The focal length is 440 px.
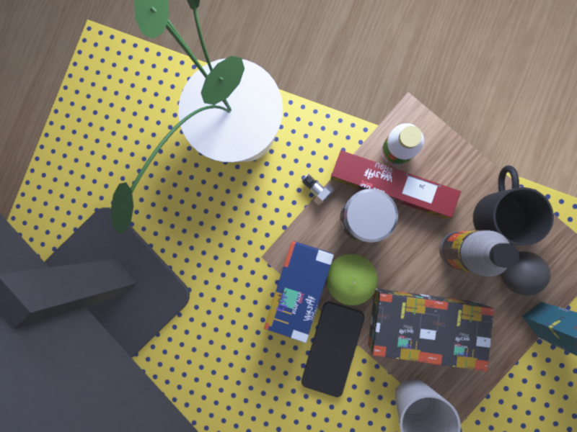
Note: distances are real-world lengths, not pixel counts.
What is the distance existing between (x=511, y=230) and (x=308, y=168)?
33.7 centimetres

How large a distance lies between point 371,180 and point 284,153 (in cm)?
15.2

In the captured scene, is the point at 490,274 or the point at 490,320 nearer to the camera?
the point at 490,274

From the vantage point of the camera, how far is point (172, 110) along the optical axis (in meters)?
0.736

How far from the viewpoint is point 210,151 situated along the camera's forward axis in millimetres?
597

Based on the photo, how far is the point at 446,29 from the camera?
54.59 inches

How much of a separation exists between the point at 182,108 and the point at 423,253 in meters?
0.430

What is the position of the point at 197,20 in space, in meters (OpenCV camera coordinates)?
(-0.094, -0.201, 0.446)

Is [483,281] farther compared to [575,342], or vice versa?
[483,281]

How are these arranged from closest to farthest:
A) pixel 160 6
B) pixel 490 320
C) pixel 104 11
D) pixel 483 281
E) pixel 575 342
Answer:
pixel 160 6 → pixel 575 342 → pixel 490 320 → pixel 483 281 → pixel 104 11

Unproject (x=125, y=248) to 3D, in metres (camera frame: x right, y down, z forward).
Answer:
(-0.271, 0.054, 0.722)

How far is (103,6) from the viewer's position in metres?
1.461

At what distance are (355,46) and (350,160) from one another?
87.0cm

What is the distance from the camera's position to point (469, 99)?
4.505 ft

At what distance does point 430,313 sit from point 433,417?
163 mm

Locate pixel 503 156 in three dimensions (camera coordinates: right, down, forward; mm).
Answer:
(670, -186, 1360)

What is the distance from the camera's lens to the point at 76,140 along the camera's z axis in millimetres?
745

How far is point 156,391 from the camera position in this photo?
57.0 cm

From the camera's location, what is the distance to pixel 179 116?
1.974 feet

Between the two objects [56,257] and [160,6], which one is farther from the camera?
[56,257]

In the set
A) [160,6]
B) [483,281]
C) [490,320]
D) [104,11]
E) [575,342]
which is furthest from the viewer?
[104,11]

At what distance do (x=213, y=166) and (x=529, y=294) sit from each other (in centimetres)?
52.5

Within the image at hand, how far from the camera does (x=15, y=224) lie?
0.746m
